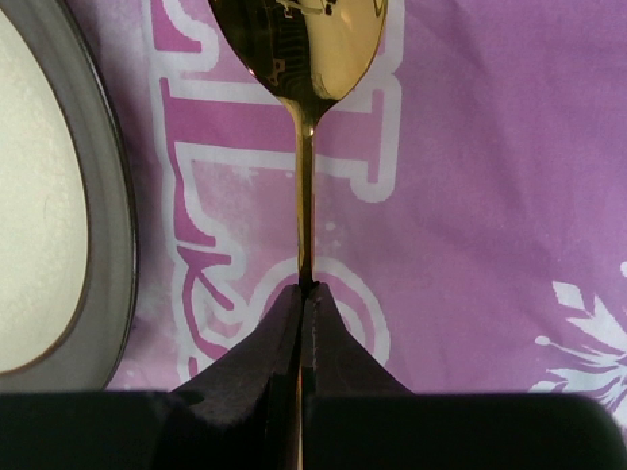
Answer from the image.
Q: How far does pixel [366, 211] lie from the point of view of this shot?
A) 16 cm B) 2 cm C) 4 cm D) 8 cm
A: A
Q: How much deeper does pixel [112, 214] sit in the image than pixel [420, 50]?
A) 6 cm B) 11 cm C) 4 cm D) 2 cm
A: D
Q: depth check: pixel [434, 66] vs pixel [369, 376], which is farther
A) pixel [434, 66] B) pixel [369, 376]
A: A
Q: Distance from camera: which is greater, pixel [33, 158] or pixel [588, 147]?
A) pixel [33, 158] B) pixel [588, 147]
A: A
Q: Between pixel [369, 376] and pixel [420, 50], how far is it?
A) 22 cm B) 9 cm C) 34 cm D) 14 cm
A: B
